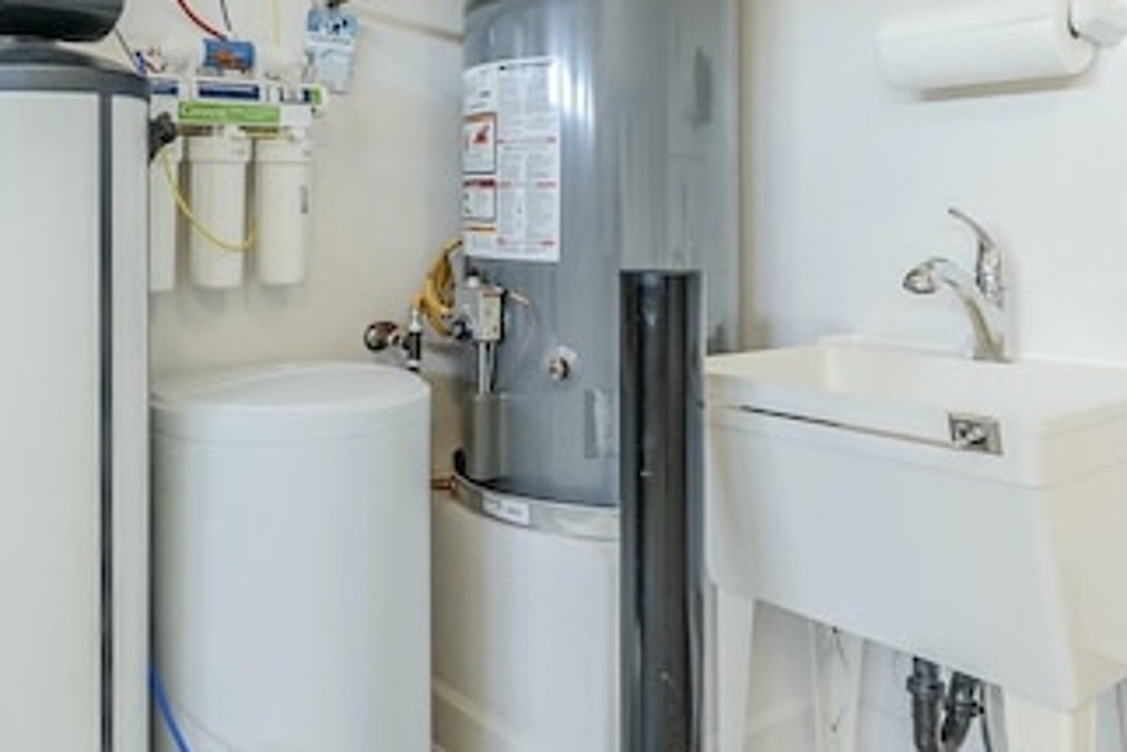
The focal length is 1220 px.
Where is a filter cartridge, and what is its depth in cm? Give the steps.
Pixel: (218, 208)
Endpoints: (215, 288), (222, 131)
Size in the image = sqrt((222 - 215)^2 + (288 - 131)^2) = 157 px
Physical size: about 24.0 cm
Distance from the camera = focal length * physical size / size in the image = 1220 * 24.0 / 157 = 186.5 cm
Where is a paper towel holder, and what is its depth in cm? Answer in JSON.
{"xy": [999, 40], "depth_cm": 164.1}
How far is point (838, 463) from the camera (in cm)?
149.5
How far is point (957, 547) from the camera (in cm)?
139.0
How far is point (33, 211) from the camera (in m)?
1.421
